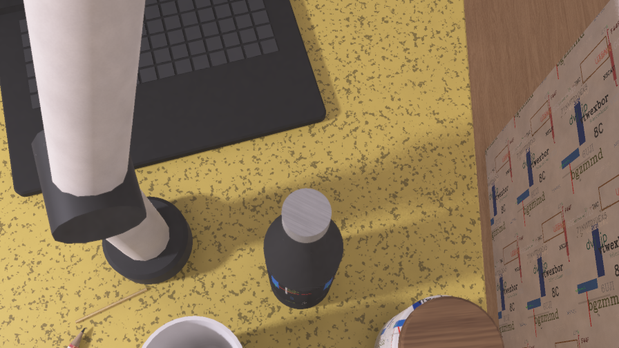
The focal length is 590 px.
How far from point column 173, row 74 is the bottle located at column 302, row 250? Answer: about 32.1 cm
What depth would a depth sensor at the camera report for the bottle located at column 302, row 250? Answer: about 38.1 cm
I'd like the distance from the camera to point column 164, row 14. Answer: about 64.9 cm
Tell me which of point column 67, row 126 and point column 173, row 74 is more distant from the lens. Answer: point column 173, row 74
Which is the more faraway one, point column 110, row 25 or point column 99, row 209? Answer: point column 99, row 209
